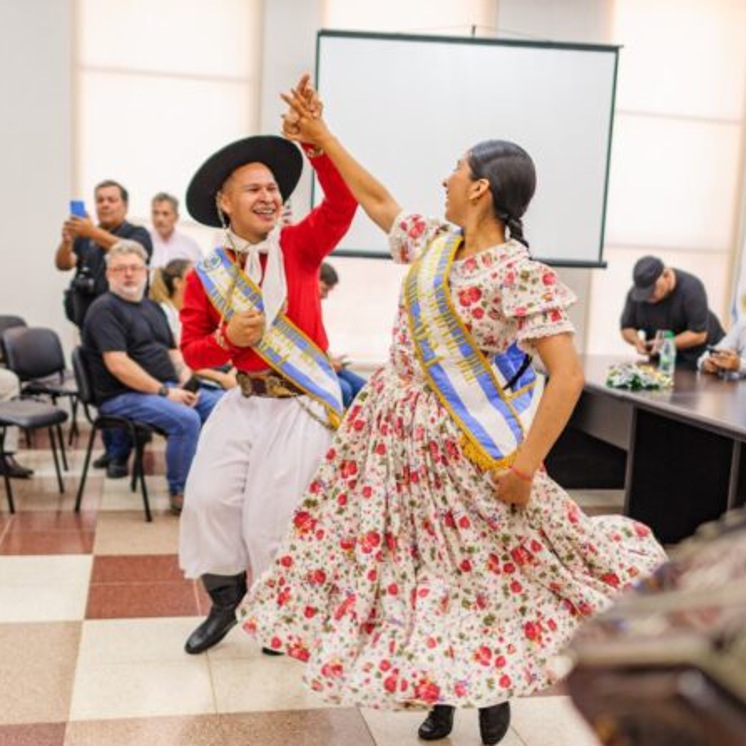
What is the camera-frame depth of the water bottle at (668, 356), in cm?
499.6
